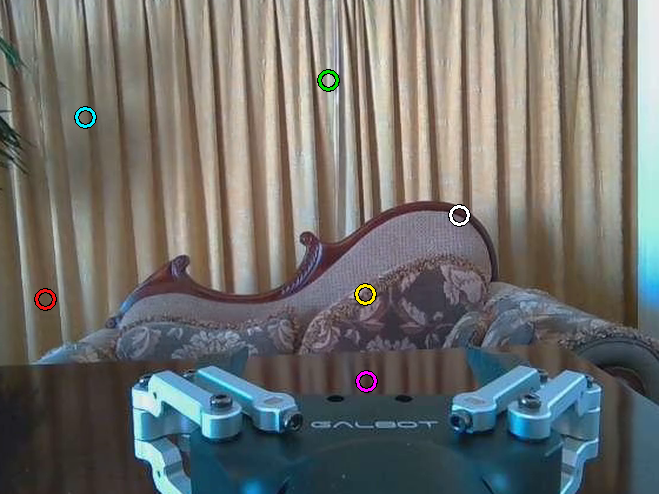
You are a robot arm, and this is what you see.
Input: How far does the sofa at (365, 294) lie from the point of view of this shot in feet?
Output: About 5.8 feet.
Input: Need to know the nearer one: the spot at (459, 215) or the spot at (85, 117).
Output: The spot at (459, 215).
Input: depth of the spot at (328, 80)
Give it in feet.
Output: About 8.1 feet.
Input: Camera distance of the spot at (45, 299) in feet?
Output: About 8.4 feet.
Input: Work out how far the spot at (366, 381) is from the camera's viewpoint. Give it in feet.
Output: About 2.2 feet.
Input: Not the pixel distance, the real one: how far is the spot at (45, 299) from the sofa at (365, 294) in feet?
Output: About 6.3 feet.
